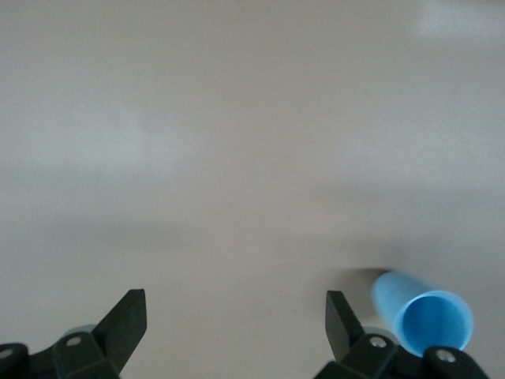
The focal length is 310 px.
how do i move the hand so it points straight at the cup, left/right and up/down 222 mm right, 113 mm down.
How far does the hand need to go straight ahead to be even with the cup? ~201 mm.
